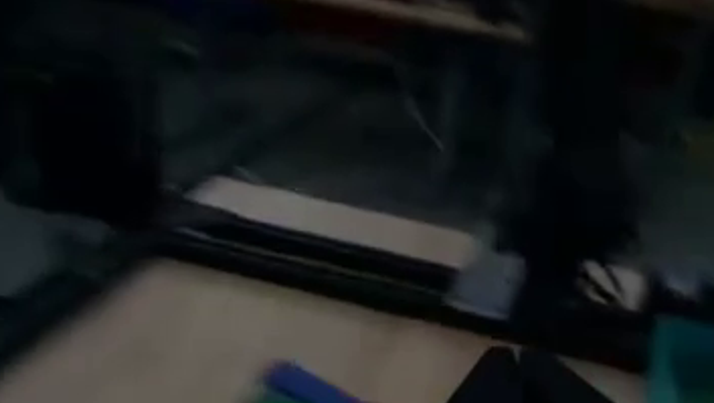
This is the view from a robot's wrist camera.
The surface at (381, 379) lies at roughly 0.510 m from the camera.
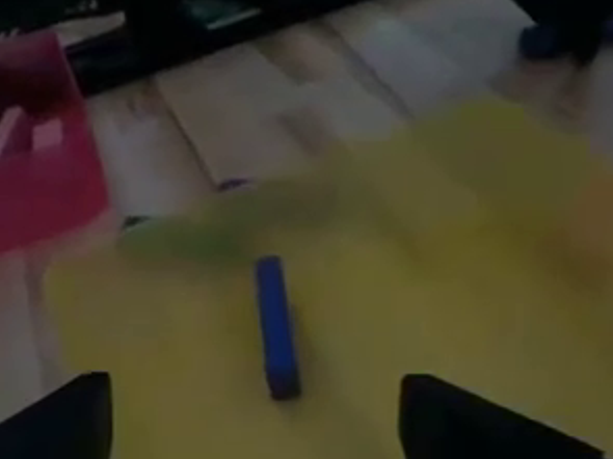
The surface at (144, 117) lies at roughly 0.536 m from the camera.
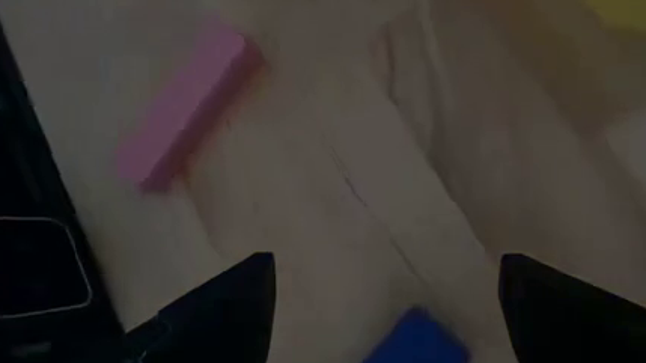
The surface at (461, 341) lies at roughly 0.166 m from the camera.
